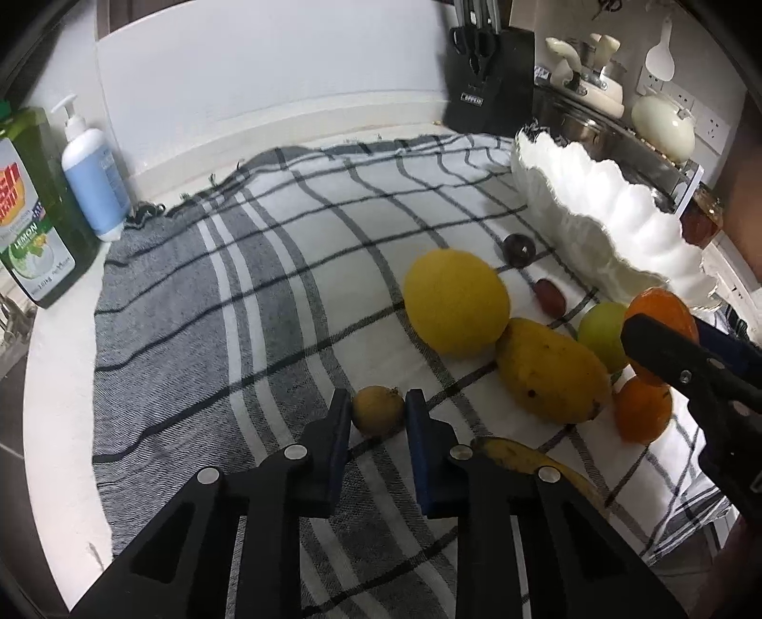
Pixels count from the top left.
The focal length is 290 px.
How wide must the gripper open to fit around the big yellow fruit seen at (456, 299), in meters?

about 0.051 m

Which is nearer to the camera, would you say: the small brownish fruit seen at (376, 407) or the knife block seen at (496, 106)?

the small brownish fruit

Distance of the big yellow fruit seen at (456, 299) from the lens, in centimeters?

about 13.3 cm

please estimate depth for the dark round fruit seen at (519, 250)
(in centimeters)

about 20.3 cm

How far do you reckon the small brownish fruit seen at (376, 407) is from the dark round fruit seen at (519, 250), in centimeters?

about 16.9 cm

